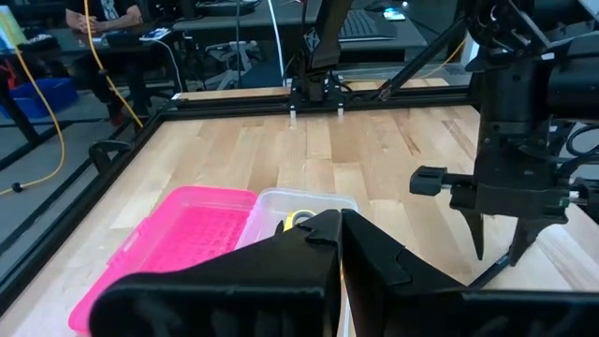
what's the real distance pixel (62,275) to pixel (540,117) 54.7 cm
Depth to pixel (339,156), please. 54.8 cm
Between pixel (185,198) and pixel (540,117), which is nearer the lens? pixel (540,117)
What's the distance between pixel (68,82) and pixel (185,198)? 367.1 cm
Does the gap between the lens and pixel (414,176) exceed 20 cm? yes
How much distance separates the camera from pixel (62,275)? 37.2 cm
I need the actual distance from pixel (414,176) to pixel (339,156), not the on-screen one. 22.1 cm
